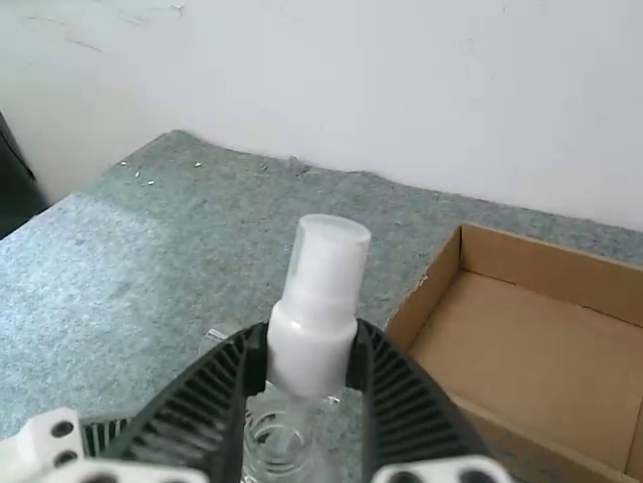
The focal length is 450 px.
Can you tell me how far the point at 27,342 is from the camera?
44.6 centimetres

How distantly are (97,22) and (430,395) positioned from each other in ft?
2.601

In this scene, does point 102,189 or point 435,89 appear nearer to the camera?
point 435,89

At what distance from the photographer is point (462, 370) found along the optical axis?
0.375 metres

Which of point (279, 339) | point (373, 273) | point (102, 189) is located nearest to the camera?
point (279, 339)

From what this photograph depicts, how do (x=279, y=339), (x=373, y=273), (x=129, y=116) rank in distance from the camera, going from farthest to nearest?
(x=129, y=116) → (x=373, y=273) → (x=279, y=339)

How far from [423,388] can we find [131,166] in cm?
69.6

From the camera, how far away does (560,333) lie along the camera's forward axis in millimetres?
392

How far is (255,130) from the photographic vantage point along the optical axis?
672mm

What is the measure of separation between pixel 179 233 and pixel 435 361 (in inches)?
13.64

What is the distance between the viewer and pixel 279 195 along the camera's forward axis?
1.959 feet

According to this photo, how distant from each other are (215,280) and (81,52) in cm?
53.9

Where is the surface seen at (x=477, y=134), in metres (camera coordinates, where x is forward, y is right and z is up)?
(0.509, 0.165, 0.121)

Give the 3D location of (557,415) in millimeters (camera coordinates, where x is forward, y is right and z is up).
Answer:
(336, 167, -127)

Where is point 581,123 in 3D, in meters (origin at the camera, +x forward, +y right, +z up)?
(0.451, 0.248, 0.118)

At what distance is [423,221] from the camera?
1.711ft

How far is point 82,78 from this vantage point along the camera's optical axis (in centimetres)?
81.4

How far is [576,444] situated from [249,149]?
563mm

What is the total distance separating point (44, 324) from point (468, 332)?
0.420 m

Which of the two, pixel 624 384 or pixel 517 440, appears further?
pixel 624 384

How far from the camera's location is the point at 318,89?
1.893 feet

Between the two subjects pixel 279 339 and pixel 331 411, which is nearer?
pixel 279 339

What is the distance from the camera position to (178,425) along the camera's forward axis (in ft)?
0.284
